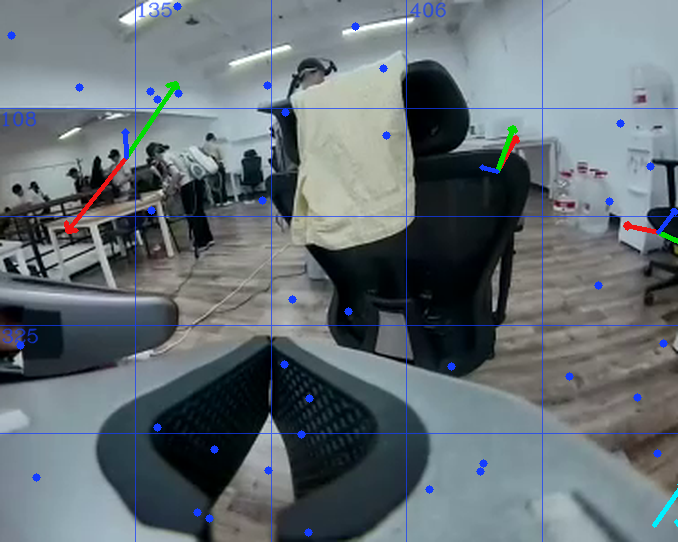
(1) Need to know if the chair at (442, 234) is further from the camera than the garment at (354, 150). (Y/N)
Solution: Y
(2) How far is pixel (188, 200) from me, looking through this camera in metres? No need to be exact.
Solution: approx. 2.7 meters
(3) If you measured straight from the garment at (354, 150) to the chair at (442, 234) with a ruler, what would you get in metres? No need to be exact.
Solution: approx. 0.3 meters
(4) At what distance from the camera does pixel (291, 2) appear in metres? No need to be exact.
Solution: approx. 2.8 meters
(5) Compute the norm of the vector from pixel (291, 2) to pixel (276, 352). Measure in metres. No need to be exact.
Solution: approx. 4.8 meters
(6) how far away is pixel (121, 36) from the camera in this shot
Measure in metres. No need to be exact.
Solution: approx. 2.1 meters
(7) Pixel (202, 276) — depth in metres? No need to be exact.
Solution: approx. 2.2 meters
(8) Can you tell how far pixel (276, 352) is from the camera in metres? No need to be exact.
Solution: approx. 0.1 meters
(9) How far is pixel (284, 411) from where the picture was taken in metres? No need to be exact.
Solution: approx. 0.1 meters
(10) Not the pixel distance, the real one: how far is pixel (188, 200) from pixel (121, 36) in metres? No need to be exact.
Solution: approx. 2.9 meters
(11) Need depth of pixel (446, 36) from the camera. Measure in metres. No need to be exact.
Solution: approx. 3.9 meters
